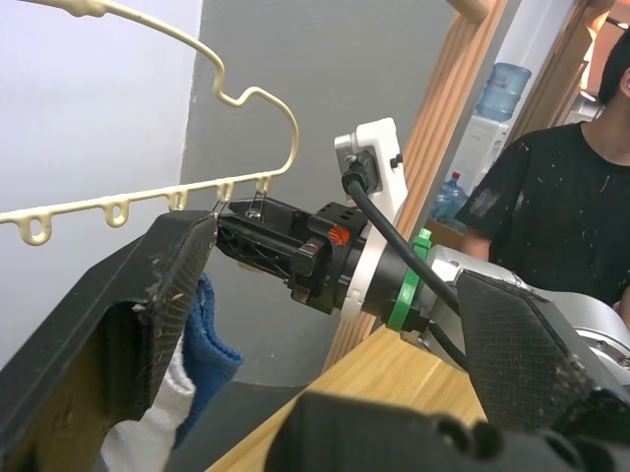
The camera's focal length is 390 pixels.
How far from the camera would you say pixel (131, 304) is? Approximately 0.062 metres
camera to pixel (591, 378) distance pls Approximately 0.062 metres
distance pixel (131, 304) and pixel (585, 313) Approximately 0.222 metres
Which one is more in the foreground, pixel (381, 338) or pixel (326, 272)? Pixel (326, 272)
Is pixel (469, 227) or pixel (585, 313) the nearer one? Pixel (585, 313)
